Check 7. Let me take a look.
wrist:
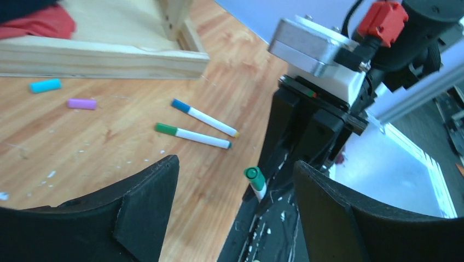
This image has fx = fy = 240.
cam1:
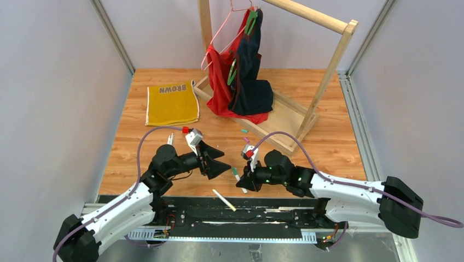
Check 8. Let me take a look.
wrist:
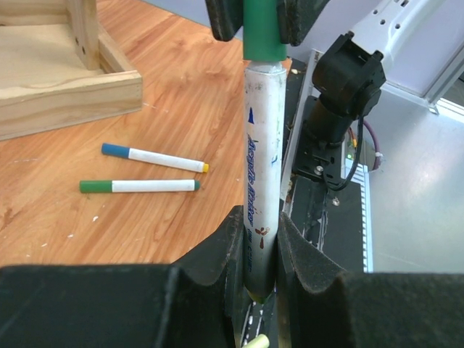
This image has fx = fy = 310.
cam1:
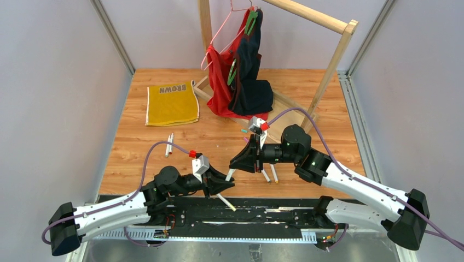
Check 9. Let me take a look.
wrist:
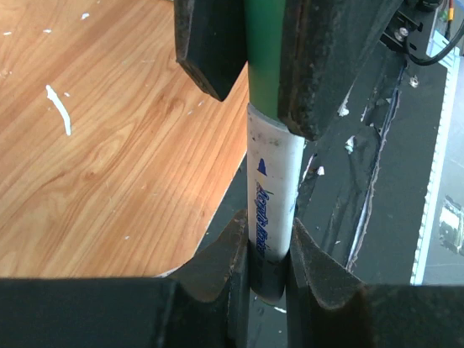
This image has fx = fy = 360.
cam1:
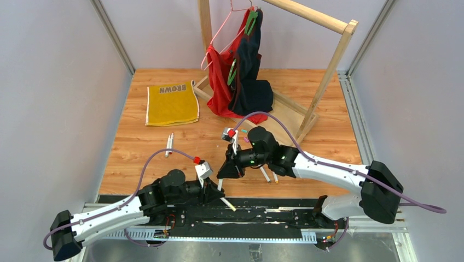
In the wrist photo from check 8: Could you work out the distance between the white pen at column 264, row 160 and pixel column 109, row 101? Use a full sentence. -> The vector from the white pen at column 264, row 160 to pixel column 109, row 101 has a length of 35.0 centimetres.
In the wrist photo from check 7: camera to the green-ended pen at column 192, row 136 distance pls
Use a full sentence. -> The camera's distance to the green-ended pen at column 192, row 136 comes out to 36.0 centimetres.
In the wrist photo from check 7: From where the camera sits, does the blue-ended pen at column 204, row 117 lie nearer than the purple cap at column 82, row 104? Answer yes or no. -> no
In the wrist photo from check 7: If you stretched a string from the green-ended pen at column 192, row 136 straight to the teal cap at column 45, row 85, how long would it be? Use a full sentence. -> The 3D distance between the green-ended pen at column 192, row 136 and the teal cap at column 45, row 85 comes to 19.4 centimetres.
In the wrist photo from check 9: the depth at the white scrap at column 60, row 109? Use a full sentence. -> The distance between the lens and the white scrap at column 60, row 109 is 22.4 centimetres.
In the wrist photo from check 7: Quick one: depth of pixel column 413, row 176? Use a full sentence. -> From the lens, pixel column 413, row 176 is about 67.4 centimetres away.
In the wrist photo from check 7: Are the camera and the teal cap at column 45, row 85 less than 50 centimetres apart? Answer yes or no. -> yes
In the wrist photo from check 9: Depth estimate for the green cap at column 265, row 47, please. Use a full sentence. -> The image puts the green cap at column 265, row 47 at a depth of 5.5 centimetres.
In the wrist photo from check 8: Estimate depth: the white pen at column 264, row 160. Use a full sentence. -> Measured from the camera, the white pen at column 264, row 160 is 9.6 centimetres away.
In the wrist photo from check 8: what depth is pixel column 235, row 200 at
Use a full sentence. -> Pixel column 235, row 200 lies at roughly 37.3 centimetres from the camera.
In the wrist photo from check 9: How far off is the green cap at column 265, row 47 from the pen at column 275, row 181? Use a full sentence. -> The Euclidean distance from the pen at column 275, row 181 to the green cap at column 265, row 47 measures 3.8 centimetres.
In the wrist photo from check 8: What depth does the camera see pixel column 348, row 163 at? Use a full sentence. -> The distance from the camera to pixel column 348, row 163 is 46.7 centimetres.
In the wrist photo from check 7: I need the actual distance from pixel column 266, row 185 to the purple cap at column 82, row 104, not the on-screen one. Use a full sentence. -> Taking depth into account, pixel column 266, row 185 and the purple cap at column 82, row 104 are 25.3 centimetres apart.
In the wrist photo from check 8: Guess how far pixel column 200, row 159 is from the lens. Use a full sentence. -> From the lens, pixel column 200, row 159 is about 40.2 centimetres away.
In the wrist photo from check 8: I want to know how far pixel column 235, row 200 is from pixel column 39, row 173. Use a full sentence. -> The 3D distance between pixel column 235, row 200 and pixel column 39, row 173 comes to 20.8 centimetres.
